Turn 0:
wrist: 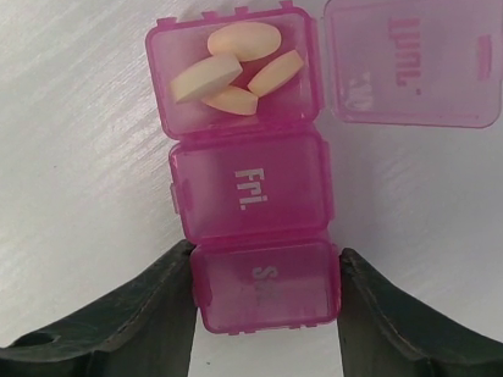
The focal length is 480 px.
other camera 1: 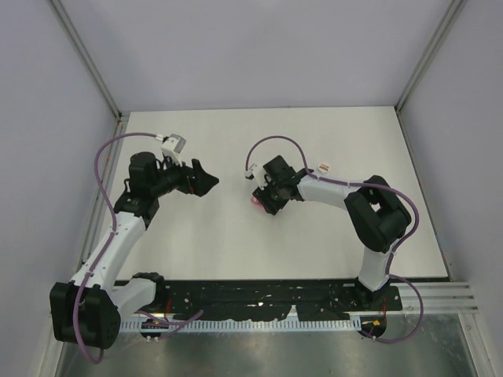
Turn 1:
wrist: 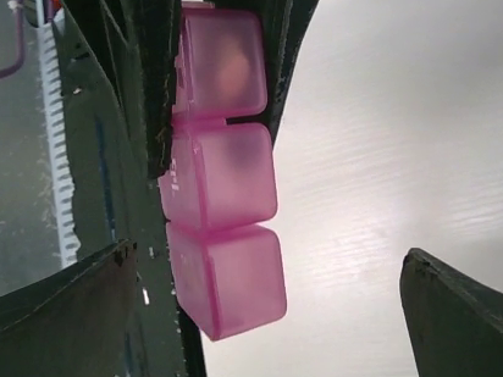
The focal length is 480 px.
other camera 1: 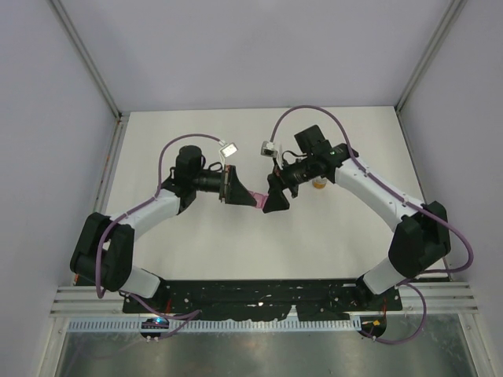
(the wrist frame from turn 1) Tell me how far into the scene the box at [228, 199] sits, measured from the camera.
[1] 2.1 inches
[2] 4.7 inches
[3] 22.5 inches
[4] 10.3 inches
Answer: [2]
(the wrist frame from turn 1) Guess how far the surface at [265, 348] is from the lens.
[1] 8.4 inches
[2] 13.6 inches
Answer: [2]
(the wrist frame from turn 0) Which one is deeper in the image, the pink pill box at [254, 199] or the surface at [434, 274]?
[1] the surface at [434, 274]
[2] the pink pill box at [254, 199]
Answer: [1]
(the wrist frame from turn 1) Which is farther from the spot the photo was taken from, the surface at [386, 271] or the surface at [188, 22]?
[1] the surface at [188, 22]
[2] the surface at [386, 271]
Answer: [2]
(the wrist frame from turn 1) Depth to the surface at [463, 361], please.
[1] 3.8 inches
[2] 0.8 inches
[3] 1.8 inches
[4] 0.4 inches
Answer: [1]
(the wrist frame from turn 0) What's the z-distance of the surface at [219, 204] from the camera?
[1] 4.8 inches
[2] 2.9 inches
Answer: [1]
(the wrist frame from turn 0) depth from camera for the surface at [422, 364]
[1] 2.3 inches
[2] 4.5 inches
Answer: [1]
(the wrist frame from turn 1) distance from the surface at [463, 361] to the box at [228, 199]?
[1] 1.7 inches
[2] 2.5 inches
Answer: [2]
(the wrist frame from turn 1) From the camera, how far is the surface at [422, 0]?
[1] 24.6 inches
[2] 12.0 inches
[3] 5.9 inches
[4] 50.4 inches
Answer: [2]
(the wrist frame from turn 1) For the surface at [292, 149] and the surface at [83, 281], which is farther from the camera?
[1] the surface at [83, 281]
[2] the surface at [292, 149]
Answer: [2]
